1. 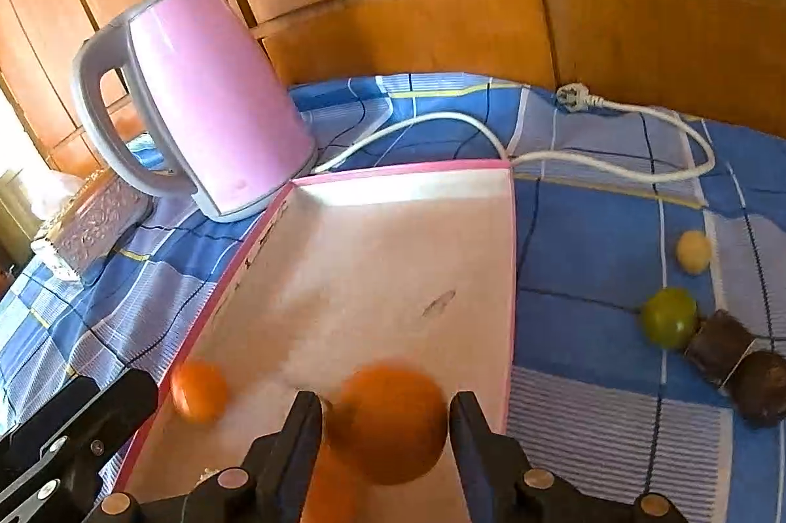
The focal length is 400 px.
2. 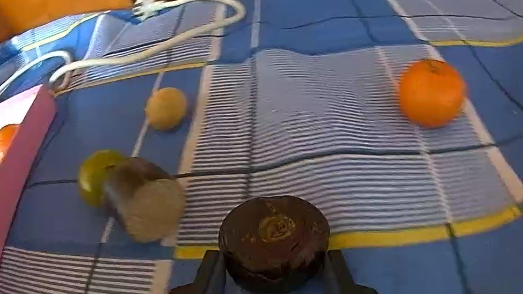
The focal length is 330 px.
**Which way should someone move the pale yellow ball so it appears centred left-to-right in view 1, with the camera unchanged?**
Left

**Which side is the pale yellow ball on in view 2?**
Left

